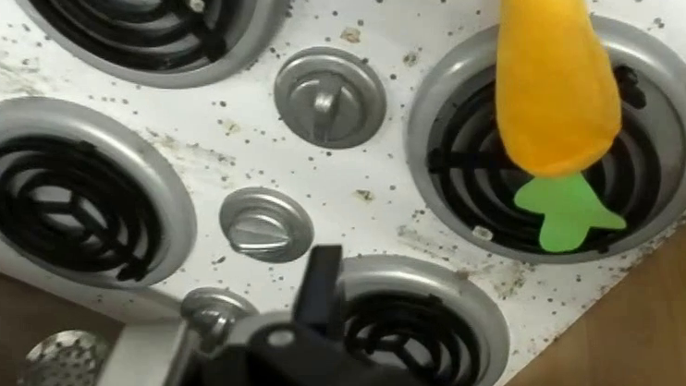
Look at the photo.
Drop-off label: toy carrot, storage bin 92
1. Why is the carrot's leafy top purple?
It isn't purple; it's green.
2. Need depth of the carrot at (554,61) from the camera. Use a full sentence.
The camera's distance to the carrot at (554,61) comes out to 22.7 cm.
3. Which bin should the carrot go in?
The carrot should go in bin 92.
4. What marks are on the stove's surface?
It is scattered with dark specks and brownish stains.
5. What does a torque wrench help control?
How tightly a bolt is turned
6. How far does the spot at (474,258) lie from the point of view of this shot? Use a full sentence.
The scene depth at the spot at (474,258) is 35.4 cm.
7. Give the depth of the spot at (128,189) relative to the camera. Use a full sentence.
The estimated depth of the spot at (128,189) from the camera is 37.0 cm.
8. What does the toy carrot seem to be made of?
Soft fabric
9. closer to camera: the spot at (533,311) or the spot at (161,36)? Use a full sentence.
Looking at the spot at (533,311) and the spot at (161,36), what sits nearer the lens is the spot at (161,36).
